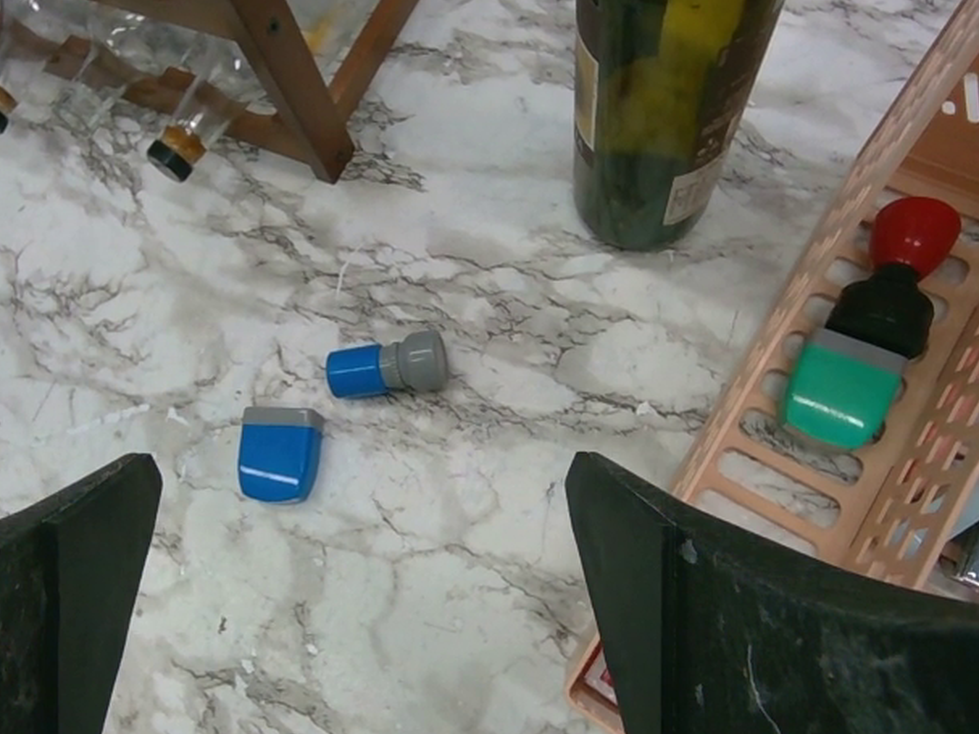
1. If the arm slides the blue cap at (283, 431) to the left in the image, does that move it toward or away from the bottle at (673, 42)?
away from
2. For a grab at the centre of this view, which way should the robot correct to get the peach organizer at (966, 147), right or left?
right
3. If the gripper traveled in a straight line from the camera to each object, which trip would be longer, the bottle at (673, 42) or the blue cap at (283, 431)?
the blue cap
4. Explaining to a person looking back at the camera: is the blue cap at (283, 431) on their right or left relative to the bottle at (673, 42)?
right
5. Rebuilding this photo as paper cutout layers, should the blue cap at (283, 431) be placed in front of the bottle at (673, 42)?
no
